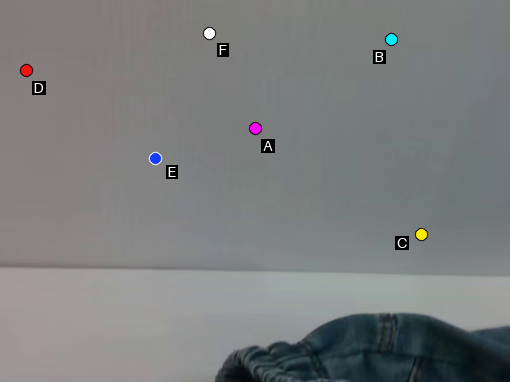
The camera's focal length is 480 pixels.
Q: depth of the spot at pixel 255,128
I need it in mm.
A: Maybe 376 mm.
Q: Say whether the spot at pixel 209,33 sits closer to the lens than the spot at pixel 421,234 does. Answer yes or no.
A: Yes.
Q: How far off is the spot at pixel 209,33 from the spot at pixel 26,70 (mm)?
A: About 128 mm, straight-line.
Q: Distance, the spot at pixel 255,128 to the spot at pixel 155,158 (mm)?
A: Around 82 mm, point to point.
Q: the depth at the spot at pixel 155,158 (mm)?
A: Around 383 mm.
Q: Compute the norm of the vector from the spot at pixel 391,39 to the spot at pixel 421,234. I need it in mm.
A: ~195 mm
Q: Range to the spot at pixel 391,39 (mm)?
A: The depth is 345 mm.
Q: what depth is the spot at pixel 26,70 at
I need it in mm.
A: It's 336 mm away.
